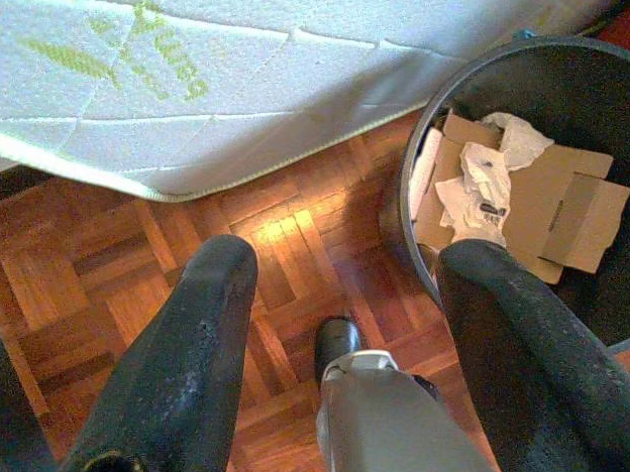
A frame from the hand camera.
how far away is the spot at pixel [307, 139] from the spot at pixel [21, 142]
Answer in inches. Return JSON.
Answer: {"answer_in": 13.6}
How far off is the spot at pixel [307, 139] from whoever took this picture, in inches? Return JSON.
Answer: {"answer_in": 21.6}
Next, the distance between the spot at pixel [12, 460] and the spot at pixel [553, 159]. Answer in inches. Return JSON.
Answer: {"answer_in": 32.2}
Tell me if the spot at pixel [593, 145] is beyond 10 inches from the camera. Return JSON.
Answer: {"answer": true}
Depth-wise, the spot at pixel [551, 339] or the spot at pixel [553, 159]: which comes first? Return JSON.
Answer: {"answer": "spot at pixel [551, 339]"}
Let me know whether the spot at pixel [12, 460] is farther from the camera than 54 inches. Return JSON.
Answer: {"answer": false}
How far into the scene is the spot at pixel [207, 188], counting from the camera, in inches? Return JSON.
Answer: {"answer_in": 23.0}
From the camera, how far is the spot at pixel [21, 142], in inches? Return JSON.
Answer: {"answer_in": 10.2}
